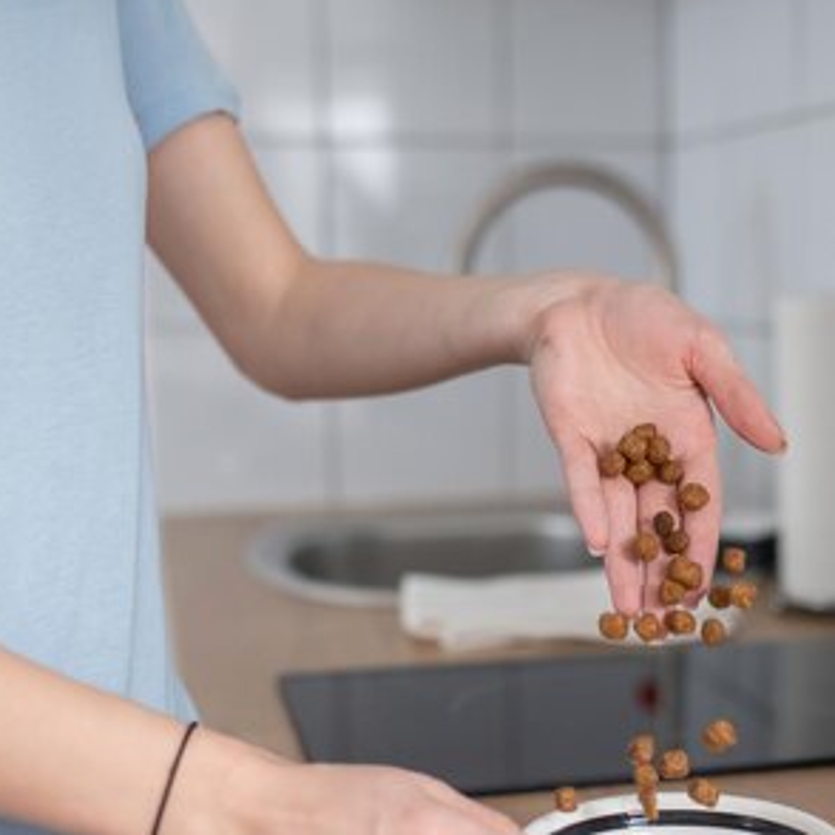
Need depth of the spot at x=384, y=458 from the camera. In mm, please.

The depth is 2479 millimetres.

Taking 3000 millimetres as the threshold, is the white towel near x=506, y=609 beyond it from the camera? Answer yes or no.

no

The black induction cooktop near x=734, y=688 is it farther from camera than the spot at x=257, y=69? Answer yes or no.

no

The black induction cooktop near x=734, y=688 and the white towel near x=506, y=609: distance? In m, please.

Straight line: 0.228 metres.

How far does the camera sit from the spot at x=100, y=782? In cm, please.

The camera is 118.3 centimetres from the spot at x=100, y=782.

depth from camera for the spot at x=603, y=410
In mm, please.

It's roughly 1389 millimetres from the lens.

